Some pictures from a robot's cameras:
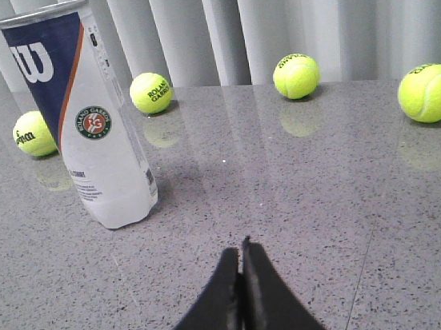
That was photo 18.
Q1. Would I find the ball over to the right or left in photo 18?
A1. Right

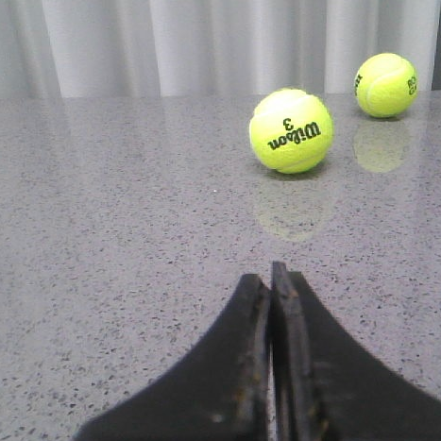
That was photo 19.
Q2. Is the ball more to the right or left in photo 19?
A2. Right

